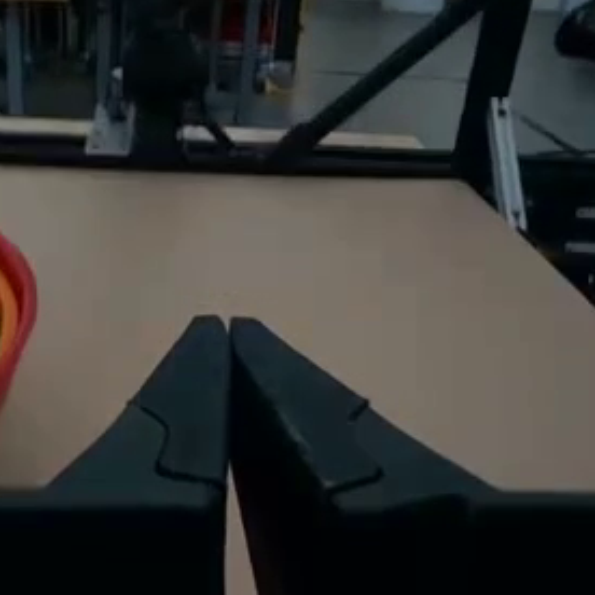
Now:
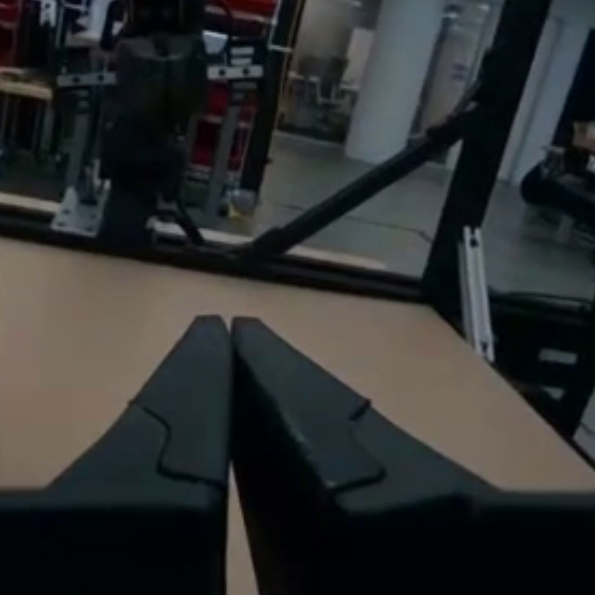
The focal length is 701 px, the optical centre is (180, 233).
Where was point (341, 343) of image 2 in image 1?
[374, 232]
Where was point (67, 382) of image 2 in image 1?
[118, 307]
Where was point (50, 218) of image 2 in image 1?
[83, 142]
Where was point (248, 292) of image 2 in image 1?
[284, 190]
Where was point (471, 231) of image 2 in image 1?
[498, 102]
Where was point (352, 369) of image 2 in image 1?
[385, 258]
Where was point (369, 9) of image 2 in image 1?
out of view
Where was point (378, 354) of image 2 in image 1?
[410, 238]
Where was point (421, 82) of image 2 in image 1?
out of view
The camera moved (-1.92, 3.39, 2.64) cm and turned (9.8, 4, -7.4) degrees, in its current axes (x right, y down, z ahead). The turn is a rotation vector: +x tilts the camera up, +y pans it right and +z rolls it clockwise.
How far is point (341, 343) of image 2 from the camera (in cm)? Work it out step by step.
In image 1: (374, 232)
Lens distortion: small
Without the rotation = (374, 232) rotated by (-9.8, -4, 7.4) degrees = (316, 374)
Shift in y = 374 − 343 = 31 px
Pixels from centre = 374 − 233 = 141 px
Depth = (focal length × move down − pixels from centre × move ahead) ÷ shift = (701 × 3.39 − 141 × 2.64) ÷ 31 = (2376.39 − 372.24) ÷ 31 = 2004.15 ÷ 31 = 64.7 cm
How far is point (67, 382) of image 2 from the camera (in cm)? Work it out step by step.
In image 1: (118, 307)
Lens distortion: small
Without the rotation = (118, 307) rotated by (-9.8, -4, 7.4) degrees = (48, 420)
Shift in y = 420 − 382 = 38 px
Pixels from centre = 420 − 233 = 187 px
Depth = (focal length × move down − pixels from centre × move ahead) ÷ shift = (701 × 3.39 − 187 × 2.64) ÷ 38 = (2376.39 − 493.68) ÷ 38 = 1882.71 ÷ 38 = 49.5 cm
